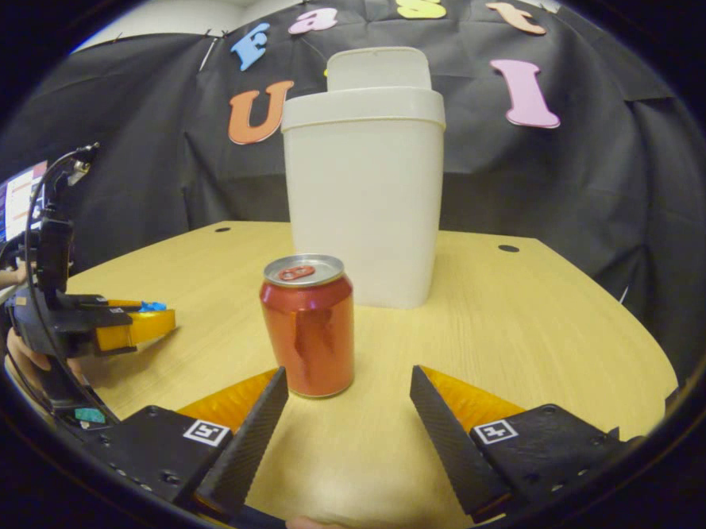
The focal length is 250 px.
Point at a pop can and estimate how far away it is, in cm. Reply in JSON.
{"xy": [307, 286], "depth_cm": 15.3}
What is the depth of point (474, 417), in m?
0.082
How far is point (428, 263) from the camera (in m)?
0.305
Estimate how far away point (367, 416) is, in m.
0.163
